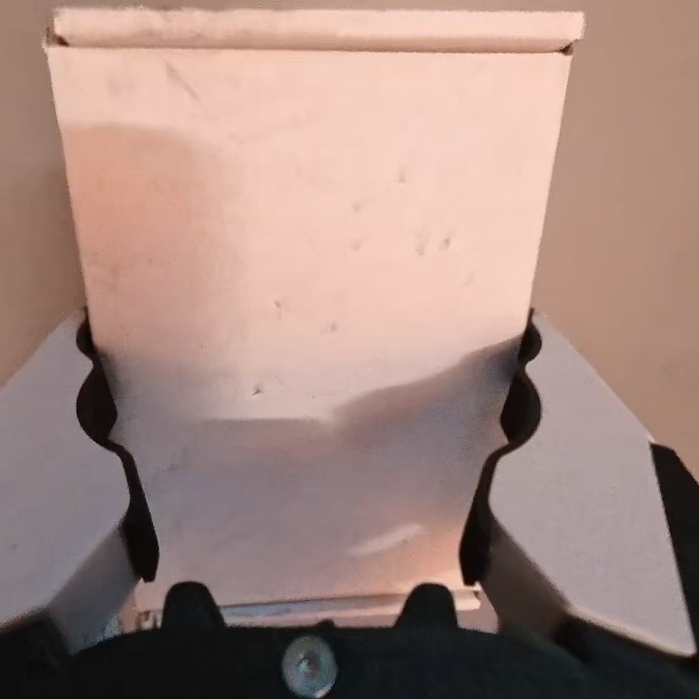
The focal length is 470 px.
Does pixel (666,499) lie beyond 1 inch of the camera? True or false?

True

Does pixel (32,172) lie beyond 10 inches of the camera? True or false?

False

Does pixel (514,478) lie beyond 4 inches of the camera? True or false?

False

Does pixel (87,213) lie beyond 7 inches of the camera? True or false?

False

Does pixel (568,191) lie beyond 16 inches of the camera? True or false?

False

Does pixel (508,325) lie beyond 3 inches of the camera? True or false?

True

